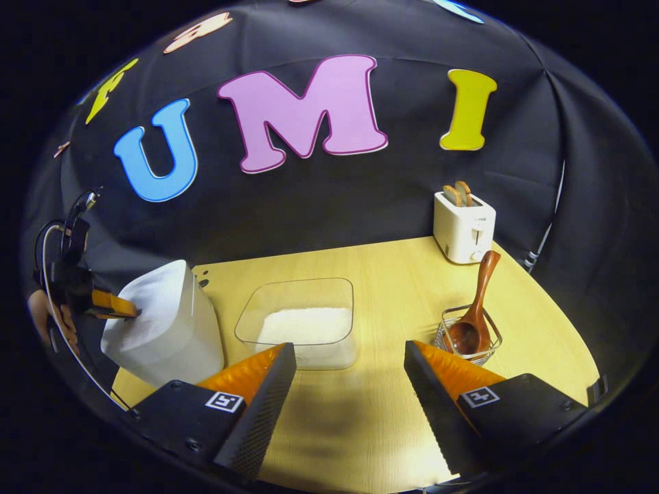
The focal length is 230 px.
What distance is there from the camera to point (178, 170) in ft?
1.482

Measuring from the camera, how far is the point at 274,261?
0.727 m

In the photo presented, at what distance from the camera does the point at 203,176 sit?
1.606 ft

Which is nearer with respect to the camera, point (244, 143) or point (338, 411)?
point (338, 411)

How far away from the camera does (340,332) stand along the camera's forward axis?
1.285ft

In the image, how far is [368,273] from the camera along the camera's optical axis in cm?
58.0

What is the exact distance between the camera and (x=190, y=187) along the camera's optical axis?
19.80 inches

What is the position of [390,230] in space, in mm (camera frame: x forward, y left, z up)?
(671, -192, 61)

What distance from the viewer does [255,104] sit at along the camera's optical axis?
373 millimetres

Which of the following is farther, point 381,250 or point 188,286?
point 381,250

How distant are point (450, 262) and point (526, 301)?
0.252 meters

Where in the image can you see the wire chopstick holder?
(441, 342)

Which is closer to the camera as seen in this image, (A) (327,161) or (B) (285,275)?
(A) (327,161)

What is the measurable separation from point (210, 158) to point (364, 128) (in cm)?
38.1

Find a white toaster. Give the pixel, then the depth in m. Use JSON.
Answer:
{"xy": [464, 227], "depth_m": 0.459}

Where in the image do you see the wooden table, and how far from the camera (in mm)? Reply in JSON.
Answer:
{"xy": [381, 274], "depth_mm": 566}

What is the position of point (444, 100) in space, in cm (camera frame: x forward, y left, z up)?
(36.9, -27.1, 41.2)

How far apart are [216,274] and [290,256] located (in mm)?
288

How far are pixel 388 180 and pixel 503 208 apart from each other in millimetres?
422

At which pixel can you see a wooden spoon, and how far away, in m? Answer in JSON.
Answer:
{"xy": [476, 309], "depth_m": 0.260}

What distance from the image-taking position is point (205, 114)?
1.219ft

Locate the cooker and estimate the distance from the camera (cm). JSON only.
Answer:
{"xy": [164, 326], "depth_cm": 23.8}
